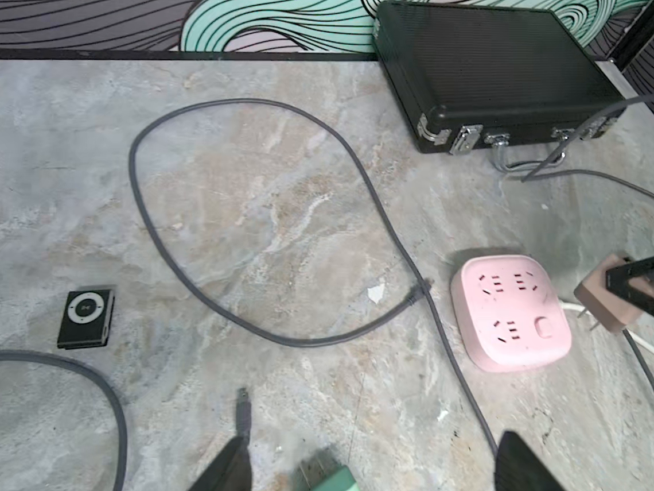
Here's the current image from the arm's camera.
Robot, how far forward along the approach axis is the pink power strip at <516, 335> from your fingertips (centimeters)? Leave out the unit.

19.9

Identify whether the pink power strip at <516, 335> is left or right of the gripper in the image.

right

